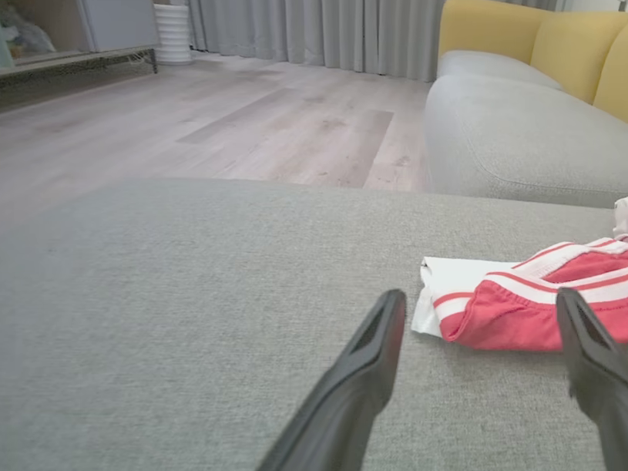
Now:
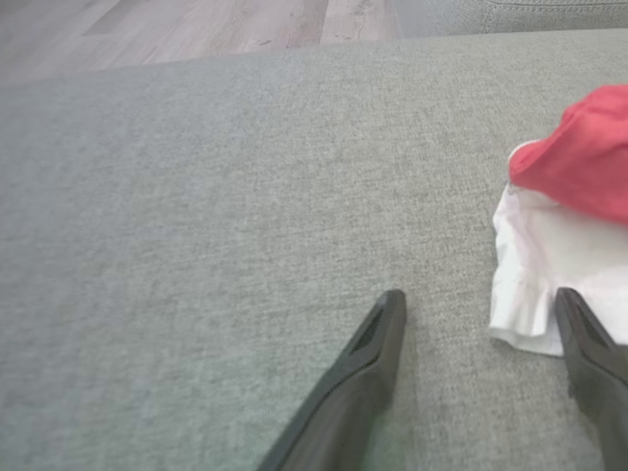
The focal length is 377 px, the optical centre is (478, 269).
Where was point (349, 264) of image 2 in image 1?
[417, 285]
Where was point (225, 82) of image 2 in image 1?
[348, 202]
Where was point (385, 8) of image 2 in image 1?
[420, 164]
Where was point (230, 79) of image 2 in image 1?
[351, 201]
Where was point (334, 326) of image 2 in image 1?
[410, 304]
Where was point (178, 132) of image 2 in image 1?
[328, 221]
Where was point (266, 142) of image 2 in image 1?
[376, 233]
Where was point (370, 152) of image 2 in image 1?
[427, 245]
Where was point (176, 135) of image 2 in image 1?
[328, 222]
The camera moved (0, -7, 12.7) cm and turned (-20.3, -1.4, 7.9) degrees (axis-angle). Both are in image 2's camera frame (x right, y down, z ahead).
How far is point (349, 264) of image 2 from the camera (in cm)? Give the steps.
Match in image 1: (417, 285)
Lens distortion: small
With the camera's turn undone = (417, 285) rotated by (20.3, 1.4, -7.9) degrees = (417, 156)
Parallax in y = 156 - 264 = -108 px
Pixels from centre = 156 - 269 = -113 px
Depth = (focal length × move down - pixels from centre × move ahead) / parallax = (377 × (-7) - (-113) × 12.7) / (-108) = (-2639 - (-1435.1)) / (-108) = -1203.9 / (-108) = 11.1 cm
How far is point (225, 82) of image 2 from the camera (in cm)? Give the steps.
Match in image 1: (348, 202)
Lens distortion: too large to triangulate
Depth ≈ 18.6 cm
